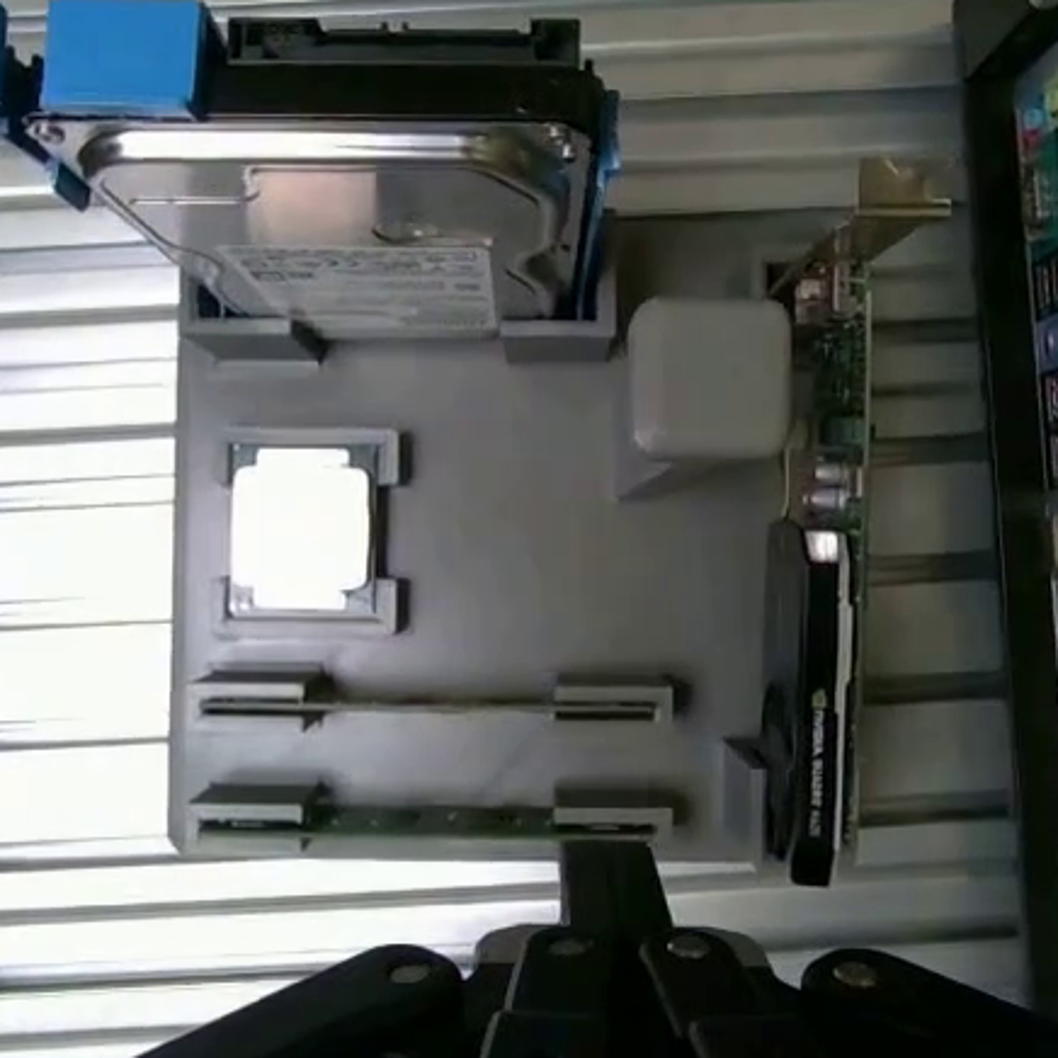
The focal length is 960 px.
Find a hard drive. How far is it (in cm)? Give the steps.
Position in the image: (355, 183)
Opposite edges: (35, 156), (601, 189)
Size in the image = √((601 − 35)² + (189 − 156)²) = 567 px
True size ≈ 10.9 cm
Distance from the camera = focal length × true size / size in the image = 960 × 10.9 / 567 = 18.5 cm
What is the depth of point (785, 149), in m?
0.32
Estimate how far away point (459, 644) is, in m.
0.31
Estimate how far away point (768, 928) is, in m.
0.31
